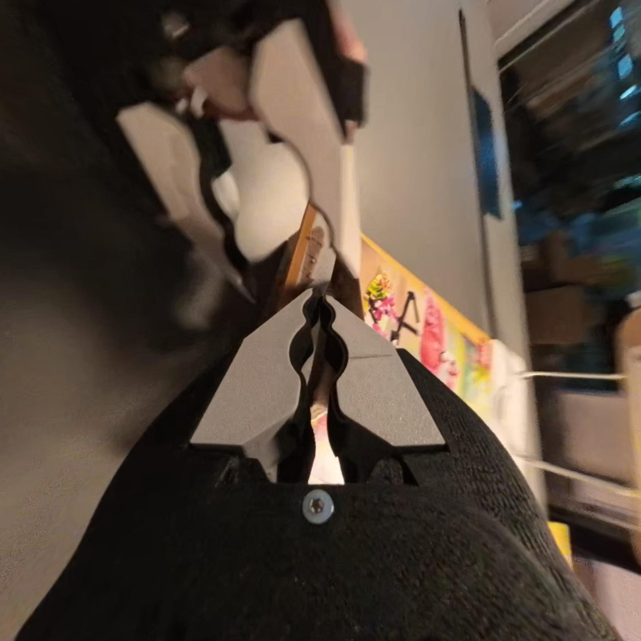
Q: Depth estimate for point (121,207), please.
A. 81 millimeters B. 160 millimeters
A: B. 160 millimeters
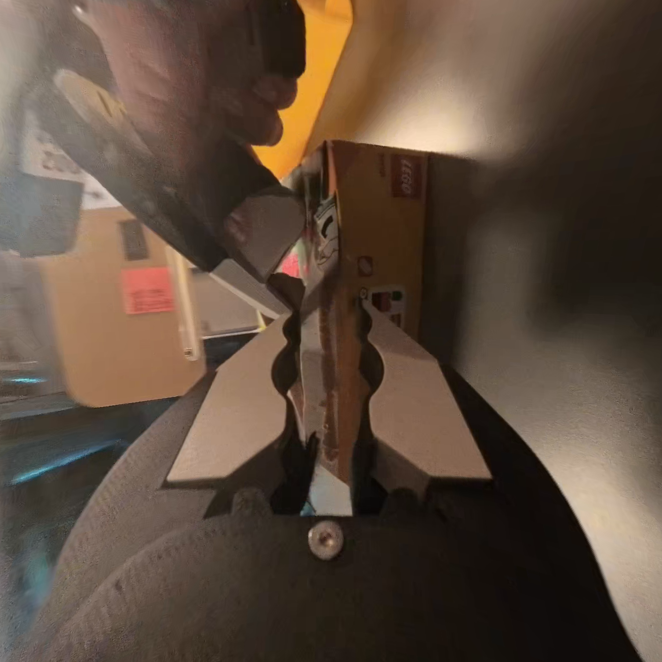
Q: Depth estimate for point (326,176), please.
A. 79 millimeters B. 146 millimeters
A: B. 146 millimeters
